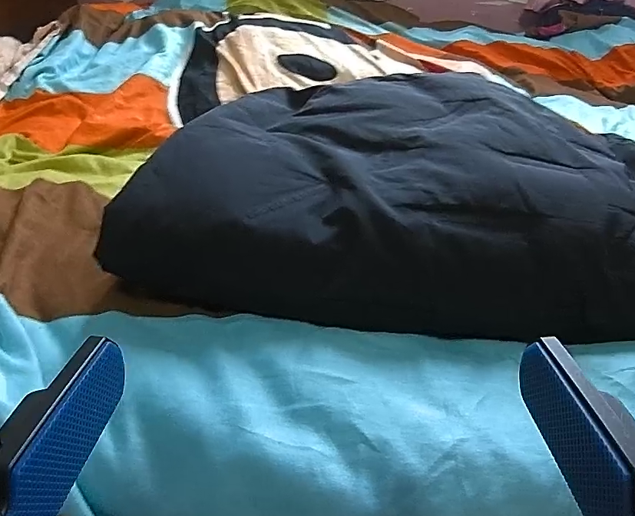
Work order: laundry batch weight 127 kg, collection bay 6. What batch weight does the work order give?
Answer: The work order gives a laundry batch weight of 127 kg.
Tell me how far into the scene the dark garment seen at 415,196 sits, measured from the camera. (Unit: mm) Use a full sentence.
Answer: The z-distance from the camera to the dark garment seen at 415,196 is 278 millimetres.
In this picture, how far from the camera is pixel 100,281? (Unit: mm) Use a full sentence.
Answer: The distance between the lens and pixel 100,281 is 296 millimetres.
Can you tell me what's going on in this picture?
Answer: A gripper with two blue-padded jaws is held in front of a dark, puffy piece of fabric lying on a colourful striped bedspread.
What distance separates the striped bedspread seen at 277,426 from the dark garment seen at 415,196? (Unit: mm) Use a full sentence.
Answer: A straight line from the striped bedspread seen at 277,426 to the dark garment seen at 415,196 would be 155 millimetres long.
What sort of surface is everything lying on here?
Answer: A colourful striped bedspread
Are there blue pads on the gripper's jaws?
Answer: Yes, both are blue.
